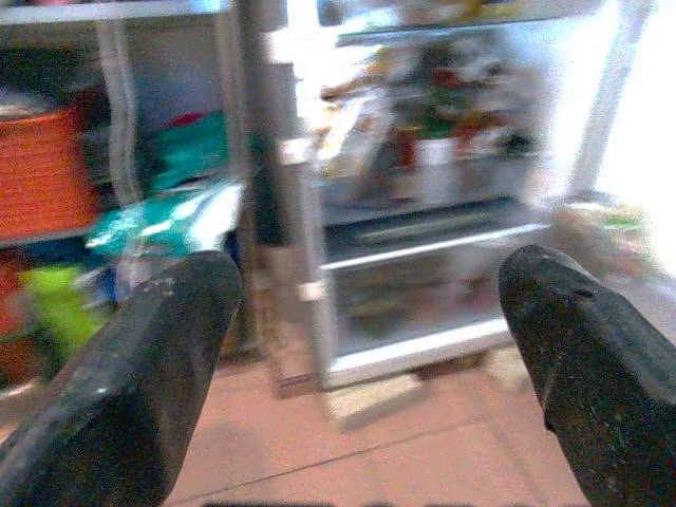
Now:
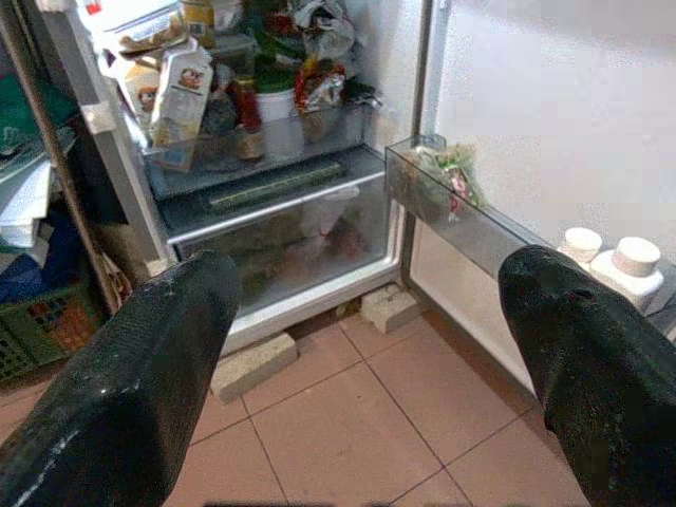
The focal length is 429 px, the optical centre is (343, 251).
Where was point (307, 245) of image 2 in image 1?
[444, 289]
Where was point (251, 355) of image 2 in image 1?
[374, 389]
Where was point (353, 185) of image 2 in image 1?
[498, 235]
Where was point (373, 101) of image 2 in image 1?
[531, 155]
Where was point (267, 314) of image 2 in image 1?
[395, 350]
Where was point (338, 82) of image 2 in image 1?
[497, 134]
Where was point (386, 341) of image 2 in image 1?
[513, 400]
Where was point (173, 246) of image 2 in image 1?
[324, 272]
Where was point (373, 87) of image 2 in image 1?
[533, 140]
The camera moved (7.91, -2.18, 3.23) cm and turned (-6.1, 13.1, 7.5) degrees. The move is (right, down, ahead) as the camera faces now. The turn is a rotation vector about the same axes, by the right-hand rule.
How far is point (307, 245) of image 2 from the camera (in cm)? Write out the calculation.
Match in image 1: (444, 289)
Lens distortion: small
With the camera's turn undone = (444, 289) rotated by (6.1, -13.1, -7.5) degrees = (345, 236)
Disparity in x = 345 − 307 = 38 px
Pixels from centre = 345 − 343 = 2 px
Depth = (focal length × move right − pixels from centre × move ahead) / disparity = (429 × 7.91 − 2 × 3.23) / 38 = (3393.39 − 6.46) / 38 = 3386.93 / 38 = 89.1 cm
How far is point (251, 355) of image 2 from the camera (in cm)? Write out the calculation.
Match in image 1: (374, 389)
Lens distortion: small
With the camera's turn undone = (374, 389) rotated by (6.1, -13.1, -7.5) degrees = (291, 342)
Disparity in x = 291 − 251 = 40 px
Pixels from centre = 291 − 343 = -52 px
Depth = (focal length × move right − pixels from centre × move ahead) / disparity = (429 × 7.91 − (-52) × 3.23) / 40 = (3393.39 − (-167.96)) / 40 = 3561.35 / 40 = 89.0 cm
